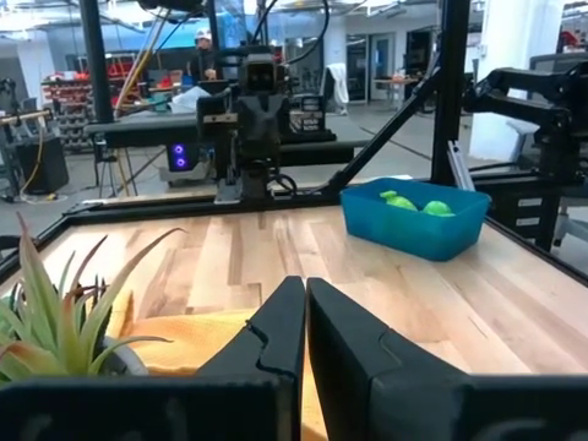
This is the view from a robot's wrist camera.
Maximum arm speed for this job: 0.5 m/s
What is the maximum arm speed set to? 0.5 m/s
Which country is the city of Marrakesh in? Marrakesh is in Morocco.
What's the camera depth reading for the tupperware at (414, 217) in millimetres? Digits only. 569
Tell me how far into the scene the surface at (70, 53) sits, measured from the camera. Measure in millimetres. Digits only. 3939
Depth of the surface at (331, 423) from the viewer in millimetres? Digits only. 79
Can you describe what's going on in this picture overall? A light wooden tabletop holds a teal bin with bright green items inside, an orange cloth and a spiky potted plant. Black robot equipment and a dark metal frame stand around the table. Behind it is a busy workshop space with shelves, equipment and a person in a cap.
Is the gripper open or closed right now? The gripper looks closed, with its two black fingers meeting at the tips.
